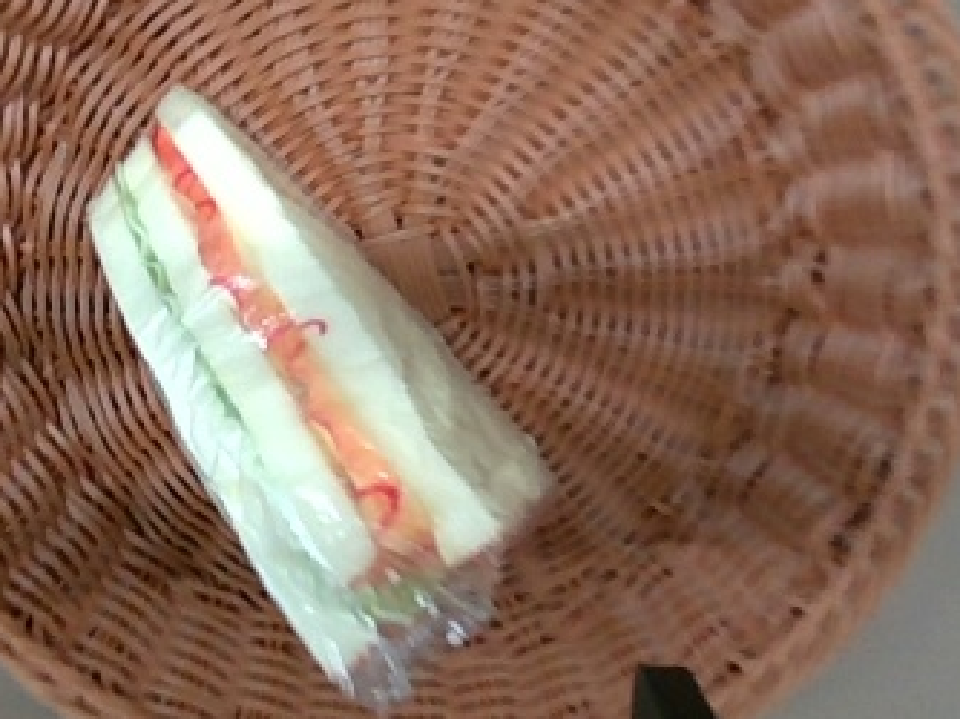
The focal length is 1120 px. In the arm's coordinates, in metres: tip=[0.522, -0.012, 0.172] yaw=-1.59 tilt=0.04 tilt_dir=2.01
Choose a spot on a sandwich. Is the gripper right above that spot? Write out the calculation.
Sandwich: pixel (306, 392)
Going straight down, the gripper lands at: (342, 545)
Offset right in the image ≈ -0.009 m
Offset up in the image ≈ 0.024 m
Image right, in the arm's axes = (cos(yaw), sin(yaw)) = (cos(-1.59), sin(-1.59)) = (-0.019, -1.000)
Image up, in the arm's axes = (-sin(yaw), cos(yaw)) = (1.000, -0.019)
Move = offset right · image right + offset up · image up = -0.009 · (-0.019, -1.000) + 0.024 · (1.000, -0.019) = (0.024, 0.009) m
Target = tip + move = (0.522, -0.012) + (0.024, 0.009) = (0.546, -0.003) m
Distance to move = √(0.024² + 0.009²) = 0.026 m
Lined up (within 0.02 m)? 0.026 ≥ 0.02, so no
